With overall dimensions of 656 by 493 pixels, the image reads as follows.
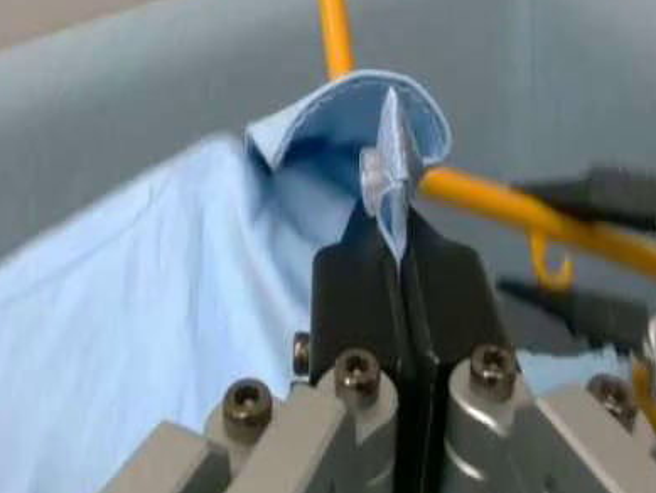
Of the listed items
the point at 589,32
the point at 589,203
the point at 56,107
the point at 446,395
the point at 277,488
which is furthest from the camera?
the point at 589,32

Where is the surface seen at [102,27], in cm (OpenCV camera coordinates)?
(-20.4, -14.8, 49.3)

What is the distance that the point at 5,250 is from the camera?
18.59 inches

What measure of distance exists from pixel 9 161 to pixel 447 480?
0.46 metres

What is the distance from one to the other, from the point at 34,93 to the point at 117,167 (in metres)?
0.08

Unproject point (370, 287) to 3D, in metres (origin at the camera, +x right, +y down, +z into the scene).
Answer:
(0.009, 0.007, 0.117)

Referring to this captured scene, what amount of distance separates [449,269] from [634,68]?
573mm

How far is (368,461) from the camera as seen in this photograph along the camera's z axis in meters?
0.09

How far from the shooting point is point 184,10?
51.5cm

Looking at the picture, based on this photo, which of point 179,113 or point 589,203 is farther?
point 179,113

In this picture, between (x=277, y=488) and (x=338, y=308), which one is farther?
(x=338, y=308)

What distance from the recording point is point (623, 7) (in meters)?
0.58

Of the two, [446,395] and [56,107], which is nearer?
[446,395]

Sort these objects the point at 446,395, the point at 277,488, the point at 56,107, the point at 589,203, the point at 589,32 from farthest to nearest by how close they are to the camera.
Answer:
the point at 589,32
the point at 56,107
the point at 589,203
the point at 446,395
the point at 277,488

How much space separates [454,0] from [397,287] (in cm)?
56.7

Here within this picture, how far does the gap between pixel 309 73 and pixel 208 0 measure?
11.3cm

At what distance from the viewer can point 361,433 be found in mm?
90

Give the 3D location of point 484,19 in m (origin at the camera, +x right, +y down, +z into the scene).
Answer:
(0.188, -0.204, 0.653)

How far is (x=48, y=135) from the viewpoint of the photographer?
0.46 meters

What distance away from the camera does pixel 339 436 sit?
80 mm

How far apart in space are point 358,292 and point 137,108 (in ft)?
1.41

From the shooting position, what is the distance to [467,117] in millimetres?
673

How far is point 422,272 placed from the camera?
0.388 feet
